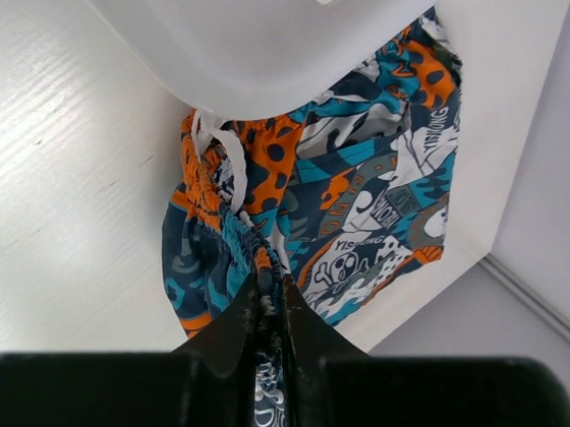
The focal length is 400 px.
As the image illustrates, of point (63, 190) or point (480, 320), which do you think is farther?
point (480, 320)

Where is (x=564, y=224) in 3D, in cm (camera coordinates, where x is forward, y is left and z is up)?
(65.1, -44.3, -1.7)

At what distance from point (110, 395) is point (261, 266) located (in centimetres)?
10.6

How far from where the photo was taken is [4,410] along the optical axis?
3.3 cm

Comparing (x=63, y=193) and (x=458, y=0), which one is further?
(x=458, y=0)

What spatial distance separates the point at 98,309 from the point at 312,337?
287 mm

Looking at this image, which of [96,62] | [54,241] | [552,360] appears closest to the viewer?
[96,62]

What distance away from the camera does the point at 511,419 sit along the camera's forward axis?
33 mm

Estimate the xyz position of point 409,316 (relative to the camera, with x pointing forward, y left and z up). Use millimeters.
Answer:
(889, -272, -222)

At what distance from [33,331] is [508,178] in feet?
2.249

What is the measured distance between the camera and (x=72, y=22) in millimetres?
180

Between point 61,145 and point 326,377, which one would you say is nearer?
point 326,377

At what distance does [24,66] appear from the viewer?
0.590ft

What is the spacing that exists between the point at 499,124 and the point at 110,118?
47.6 centimetres

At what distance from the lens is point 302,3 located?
0.235 m

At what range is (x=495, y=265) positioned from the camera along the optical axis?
0.874 metres

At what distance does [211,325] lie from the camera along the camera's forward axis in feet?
0.305

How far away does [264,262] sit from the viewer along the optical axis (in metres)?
0.142

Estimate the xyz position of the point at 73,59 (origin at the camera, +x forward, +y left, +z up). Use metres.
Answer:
(0.190, 0.099, 0.073)

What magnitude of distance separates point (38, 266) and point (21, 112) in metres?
0.112

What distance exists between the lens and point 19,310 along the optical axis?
0.903ft

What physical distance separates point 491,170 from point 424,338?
1.363 ft

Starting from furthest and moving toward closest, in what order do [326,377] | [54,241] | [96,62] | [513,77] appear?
[513,77] > [54,241] > [96,62] > [326,377]
